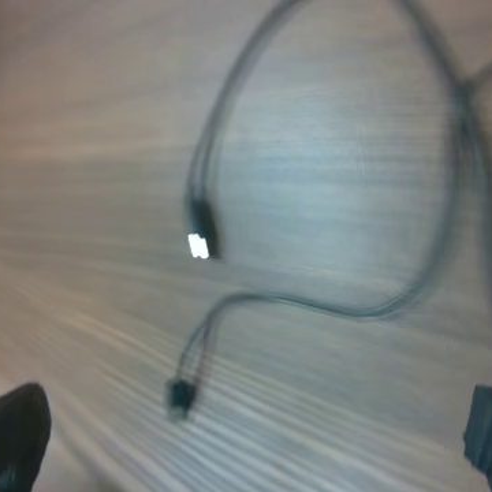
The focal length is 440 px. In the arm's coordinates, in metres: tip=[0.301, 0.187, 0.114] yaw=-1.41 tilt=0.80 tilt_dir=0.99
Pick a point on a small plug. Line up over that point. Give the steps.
Small plug: pixel (179, 387)
Where the gripper would land: (439, 343)
Offset right in the image ≈ -0.166 m
Offset up in the image ≈ -0.043 m
Image right, in the arm's axes = (cos(yaw), sin(yaw)) = (cos(-1.41), sin(-1.41)) = (0.160, -0.987)
Image up, in the arm's axes = (-sin(yaw), cos(yaw)) = (0.987, 0.160)
Move = offset right * image right + offset up * image up = -0.166 * (0.160, -0.987) + (-0.043) * (0.987, 0.160) = (-0.069, 0.157) m
Target = tip + move = (0.301, 0.187) + (-0.069, 0.157) = (0.232, 0.344) m
Length of the move = sqrt((-0.069)^2 + 0.157^2) = 0.171 m
Already lined up (within 0.02 m)? 0.171 >= 0.02, so no
